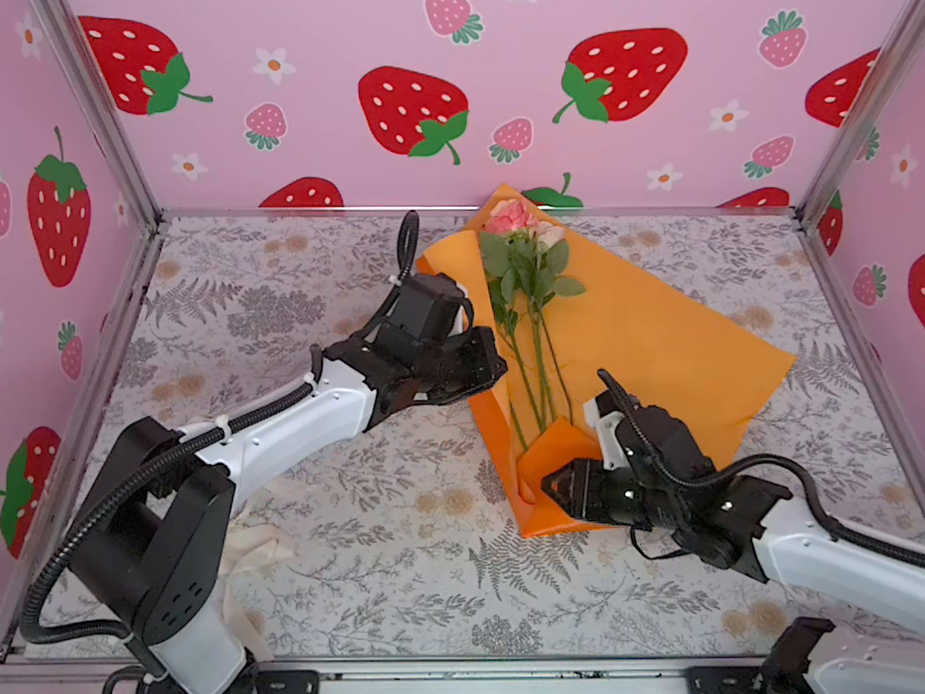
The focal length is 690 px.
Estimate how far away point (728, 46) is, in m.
1.044
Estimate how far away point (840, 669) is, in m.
0.609
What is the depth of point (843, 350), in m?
1.064
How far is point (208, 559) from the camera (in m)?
0.478
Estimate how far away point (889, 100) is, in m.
1.065
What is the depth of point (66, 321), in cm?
101.4
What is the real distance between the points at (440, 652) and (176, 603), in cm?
42.3
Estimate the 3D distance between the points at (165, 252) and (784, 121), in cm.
105.6
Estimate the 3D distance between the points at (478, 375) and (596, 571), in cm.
30.3
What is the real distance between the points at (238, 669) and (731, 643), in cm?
54.8
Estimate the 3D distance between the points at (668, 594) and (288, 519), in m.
0.479
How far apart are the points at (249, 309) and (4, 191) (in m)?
0.374
